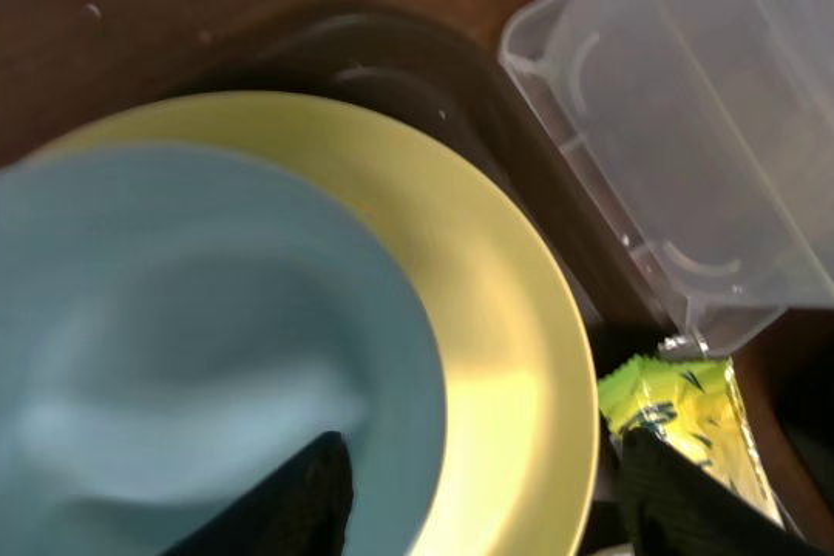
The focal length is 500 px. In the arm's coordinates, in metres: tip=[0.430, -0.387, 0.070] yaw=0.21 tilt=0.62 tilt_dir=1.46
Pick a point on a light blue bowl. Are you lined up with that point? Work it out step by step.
Light blue bowl: at (184, 340)
Going straight down, the gripper lands at: (432, 414)
Error right in the picture ~ -0.072 m
Error up in the picture ~ 0.022 m
Picture right, in the arm's axes = (cos(yaw), sin(yaw)) = (cos(0.21), sin(0.21)) = (0.978, 0.208)
Picture up, in the arm's axes = (-sin(yaw), cos(yaw)) = (-0.208, 0.978)
Move = error right * picture right + error up * picture up = -0.072 * (0.978, 0.208) + 0.022 * (-0.208, 0.978) = (-0.075, 0.007) m
New position = tip + move = (0.430, -0.387) + (-0.075, 0.007) = (0.355, -0.380) m
Length of the move = sqrt((-0.075)**2 + 0.007**2) = 0.075 m
Lined up (within 0.02 m)? 0.075 >= 0.02, so no
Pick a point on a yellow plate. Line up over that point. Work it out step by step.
Yellow plate: at (507, 385)
Going straight down, the gripper lands at: (432, 414)
Error right in the picture ~ 0.022 m
Error up in the picture ~ 0.009 m
Picture right, in the arm's axes = (cos(yaw), sin(yaw)) = (cos(0.21), sin(0.21)) = (0.978, 0.208)
Picture up, in the arm's axes = (-sin(yaw), cos(yaw)) = (-0.208, 0.978)
Move = error right * picture right + error up * picture up = 0.022 * (0.978, 0.208) + 0.009 * (-0.208, 0.978) = (0.020, 0.013) m
New position = tip + move = (0.430, -0.387) + (0.020, 0.013) = (0.450, -0.374) m
Length of the move = sqrt(0.020**2 + 0.013**2) = 0.024 m
Lined up before moving (within 0.02 m)? 0.024 >= 0.02, so no
